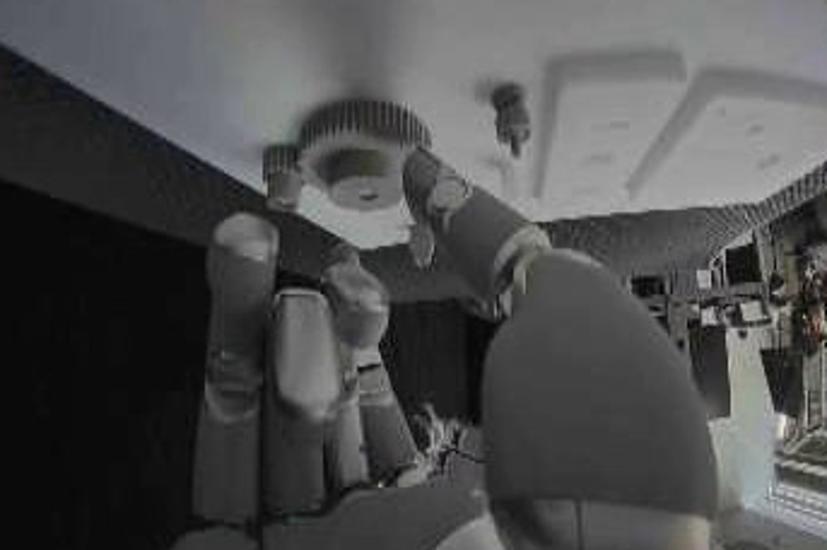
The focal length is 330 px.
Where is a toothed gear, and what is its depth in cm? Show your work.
Pixel: (353, 150)
Endpoints: (333, 199), (383, 103)
Span in pixels = sqrt((383 - 333)**2 + (199 - 103)**2) = 108 px
Real span ~ 4.1 cm
Distance from the camera = focal length * real span / span in pixels = 330 * 4.1 / 108 = 12.5 cm
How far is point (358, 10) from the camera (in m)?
0.079
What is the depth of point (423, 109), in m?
0.125
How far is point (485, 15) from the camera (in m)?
0.082
